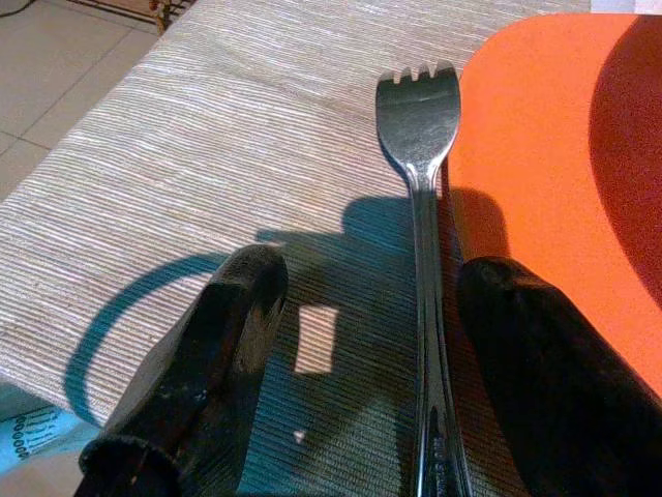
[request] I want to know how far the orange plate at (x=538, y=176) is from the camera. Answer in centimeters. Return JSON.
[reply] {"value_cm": 13}
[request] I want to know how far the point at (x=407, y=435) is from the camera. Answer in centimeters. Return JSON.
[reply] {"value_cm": 10}
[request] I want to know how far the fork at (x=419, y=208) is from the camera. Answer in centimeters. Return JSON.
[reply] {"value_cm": 12}
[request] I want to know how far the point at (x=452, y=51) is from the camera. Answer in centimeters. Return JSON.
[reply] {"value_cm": 16}
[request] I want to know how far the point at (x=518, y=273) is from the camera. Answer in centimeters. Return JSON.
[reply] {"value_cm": 8}
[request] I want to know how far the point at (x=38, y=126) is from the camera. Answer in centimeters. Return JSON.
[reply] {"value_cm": 97}
